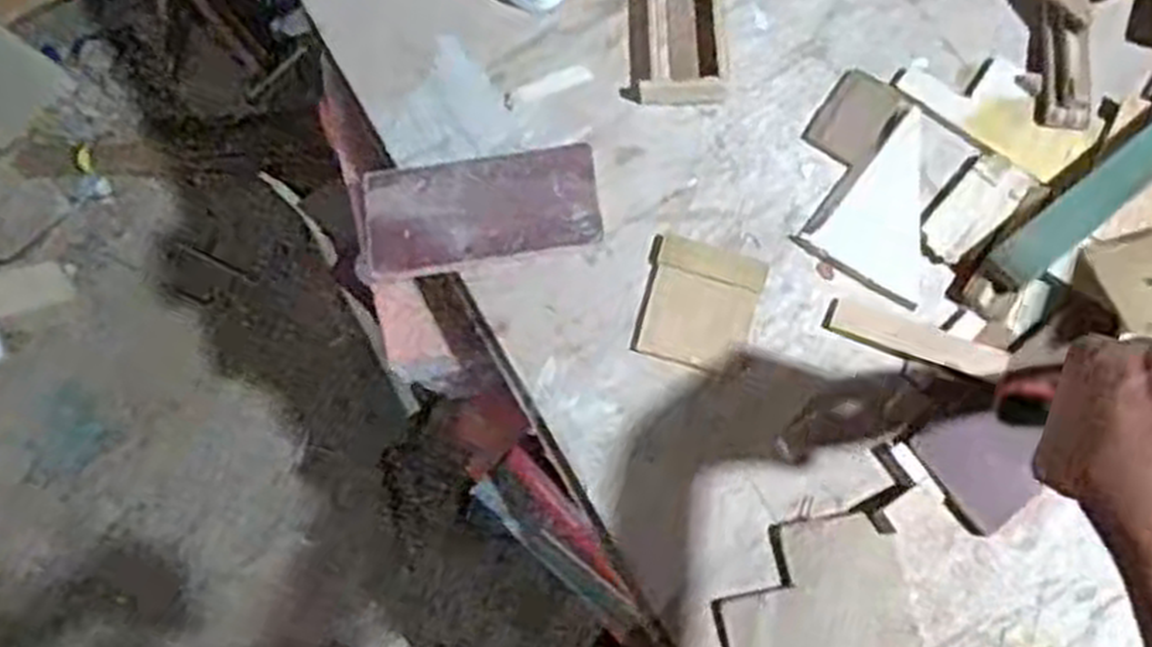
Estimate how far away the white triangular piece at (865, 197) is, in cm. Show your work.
Edges: (913, 106), (913, 308)
Real size ≈ 16.9 cm
Size in pixels = 308 - 106 = 202 px
Focal length ≈ 970 px
Depth = focal length · real size / size in pixels = 970 · 16.9 / 202 = 81.2 cm
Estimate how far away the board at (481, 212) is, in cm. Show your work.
Edges: (360, 229), (598, 196)
Real size ≈ 19.9 cm
Size in pixels = √((598 - 360)² + (229 - 196)²) = 240 px
Depth = focal length · real size / size in pixels = 970 · 19.9 / 240 = 80.4 cm
